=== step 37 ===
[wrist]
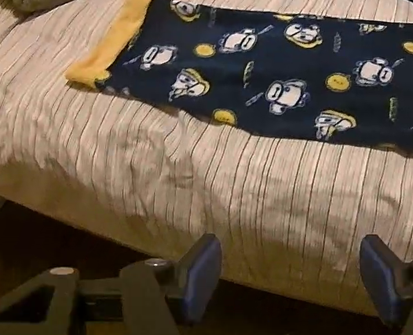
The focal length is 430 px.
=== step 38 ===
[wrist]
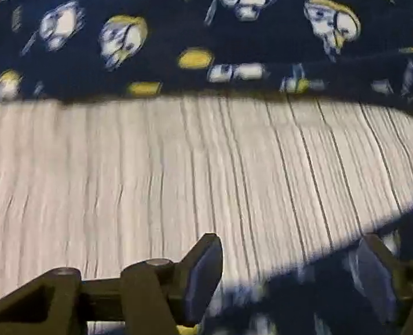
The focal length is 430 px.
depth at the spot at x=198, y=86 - 0.355 meters
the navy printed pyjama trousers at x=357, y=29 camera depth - 0.345 meters
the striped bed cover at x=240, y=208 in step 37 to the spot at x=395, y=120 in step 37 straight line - 0.212 meters
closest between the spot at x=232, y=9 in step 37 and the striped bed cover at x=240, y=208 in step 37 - the striped bed cover at x=240, y=208 in step 37
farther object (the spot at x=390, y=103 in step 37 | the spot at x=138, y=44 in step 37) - the spot at x=138, y=44 in step 37
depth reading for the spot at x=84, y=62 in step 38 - 0.388 meters
